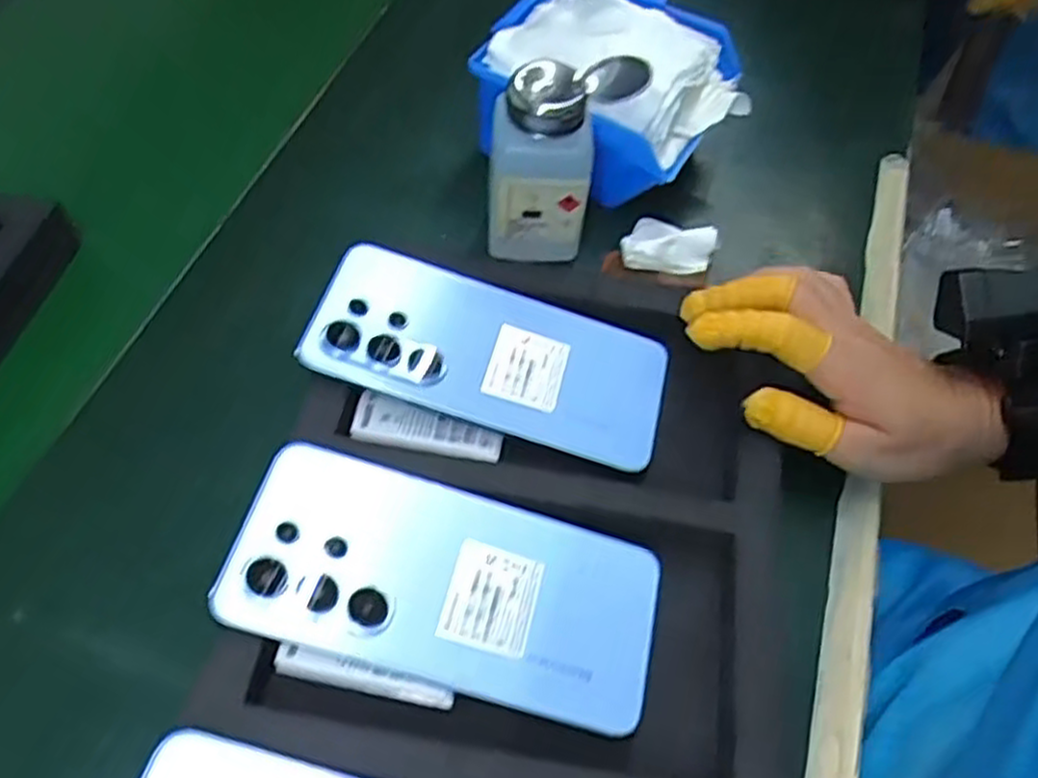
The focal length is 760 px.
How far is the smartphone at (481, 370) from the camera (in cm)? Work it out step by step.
Edge pixels: (319, 300), (660, 412)
Physical size parallel to the image plane ≈ 17.5 cm
Apparent size = sqrt((660 - 319)^2 + (412 - 300)^2) = 359 px
Distance from the camera = focal length * physical size / apparent size = 760 * 17.5 / 359 = 37.0 cm
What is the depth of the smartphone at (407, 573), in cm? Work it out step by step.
Edge pixels: (238, 530), (649, 653)
Physical size parallel to the image plane ≈ 17.3 cm
Apparent size = sqrt((649 - 238)^2 + (653 - 530)^2) = 429 px
Distance from the camera = focal length * physical size / apparent size = 760 * 17.3 / 429 = 30.6 cm
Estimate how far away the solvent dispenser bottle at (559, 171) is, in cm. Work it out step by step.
Edge pixels: (606, 58), (521, 262)
Physical size parallel to the image plane ≈ 11.7 cm
Apparent size = sqrt((606 - 521)^2 + (262 - 58)^2) = 221 px
Distance from the camera = focal length * physical size / apparent size = 760 * 11.7 / 221 = 40.2 cm
